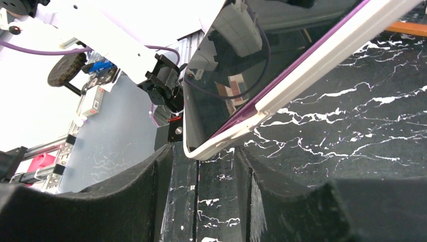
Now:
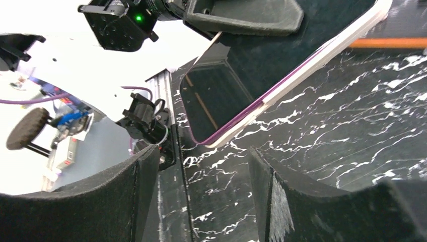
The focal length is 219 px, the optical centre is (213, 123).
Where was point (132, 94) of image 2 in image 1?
[157, 55]
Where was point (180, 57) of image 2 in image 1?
hidden
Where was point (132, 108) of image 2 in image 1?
[155, 70]
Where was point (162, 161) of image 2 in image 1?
[179, 131]
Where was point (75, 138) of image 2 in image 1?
[103, 88]
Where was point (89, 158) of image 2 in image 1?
[112, 111]
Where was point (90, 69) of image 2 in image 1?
[114, 22]
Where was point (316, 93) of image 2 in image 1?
[371, 92]
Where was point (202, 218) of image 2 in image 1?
[208, 202]
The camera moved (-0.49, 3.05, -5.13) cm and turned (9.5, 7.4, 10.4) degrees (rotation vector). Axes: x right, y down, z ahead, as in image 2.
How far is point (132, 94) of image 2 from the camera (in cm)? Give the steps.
Match in image 1: (157, 55)
Lens distortion: small
Corrected for the turn = (157, 55) rotated by (-9.5, -7.4, -10.4) degrees = (120, 105)
Shift in x = 120 - 132 = -12 px
Pixels from centre = 120 - 213 = -93 px
Depth = (focal length * move right - pixels from centre * move ahead) / shift = (219 * (-0.49) - (-93) * (-5.13)) / (-12) = (-107.31 - 477.09) / (-12) = -584.4 / (-12) = 48.7 cm
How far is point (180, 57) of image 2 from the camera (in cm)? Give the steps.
Match in image 1: hidden, so can't triangulate
Estimated depth ~ 75.1 cm
